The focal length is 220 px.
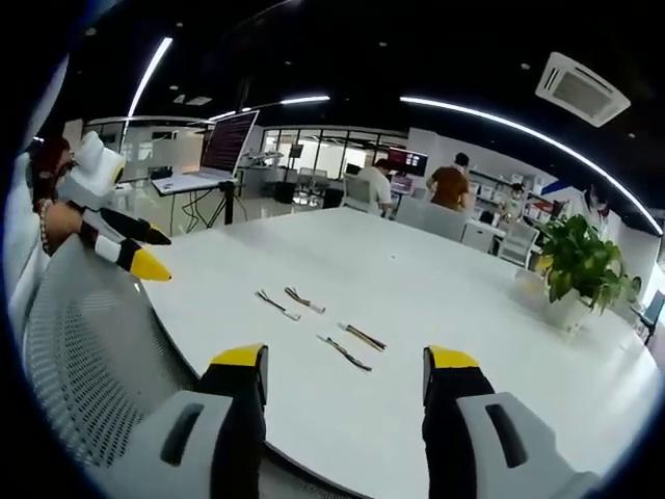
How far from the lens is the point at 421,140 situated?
16.715ft

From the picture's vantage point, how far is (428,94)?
303.2 cm

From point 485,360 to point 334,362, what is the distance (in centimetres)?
25.9

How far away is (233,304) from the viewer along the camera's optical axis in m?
0.32

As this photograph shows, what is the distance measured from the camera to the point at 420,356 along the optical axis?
289mm

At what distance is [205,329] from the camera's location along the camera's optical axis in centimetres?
25.3

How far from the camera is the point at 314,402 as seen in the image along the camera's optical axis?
0.20 metres

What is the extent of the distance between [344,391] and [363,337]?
0.347 feet

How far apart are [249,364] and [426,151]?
242.87 inches

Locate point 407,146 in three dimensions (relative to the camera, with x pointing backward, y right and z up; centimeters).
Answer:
(-524.5, 180.4, 288.6)

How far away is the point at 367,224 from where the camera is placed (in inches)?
41.12

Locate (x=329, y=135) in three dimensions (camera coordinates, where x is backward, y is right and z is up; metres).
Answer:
(-5.361, -0.298, 3.182)

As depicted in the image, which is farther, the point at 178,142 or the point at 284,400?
the point at 178,142

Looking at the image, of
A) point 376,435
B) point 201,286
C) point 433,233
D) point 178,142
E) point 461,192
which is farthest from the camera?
point 178,142

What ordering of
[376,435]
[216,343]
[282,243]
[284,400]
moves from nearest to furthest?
[376,435], [284,400], [216,343], [282,243]

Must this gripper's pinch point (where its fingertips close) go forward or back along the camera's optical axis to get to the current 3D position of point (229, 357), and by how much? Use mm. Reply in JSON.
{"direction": "back", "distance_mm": 42}

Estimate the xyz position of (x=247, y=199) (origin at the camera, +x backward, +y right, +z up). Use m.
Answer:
(-4.747, -2.190, 1.271)

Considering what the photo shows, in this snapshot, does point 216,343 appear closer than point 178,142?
Yes

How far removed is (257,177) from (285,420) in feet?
17.94

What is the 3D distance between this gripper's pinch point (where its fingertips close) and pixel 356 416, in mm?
133

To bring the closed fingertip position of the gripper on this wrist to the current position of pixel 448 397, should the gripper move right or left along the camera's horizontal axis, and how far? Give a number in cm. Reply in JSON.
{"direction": "right", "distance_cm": 2.8}

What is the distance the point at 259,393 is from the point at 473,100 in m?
4.42

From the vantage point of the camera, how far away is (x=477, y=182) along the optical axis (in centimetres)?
453.1

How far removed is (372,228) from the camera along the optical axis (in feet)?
3.20

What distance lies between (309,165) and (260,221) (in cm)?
548.9

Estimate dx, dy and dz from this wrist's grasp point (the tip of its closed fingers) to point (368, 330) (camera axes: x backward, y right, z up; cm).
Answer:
(-20.4, 3.2, -6.7)

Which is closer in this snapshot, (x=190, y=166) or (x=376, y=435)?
(x=376, y=435)
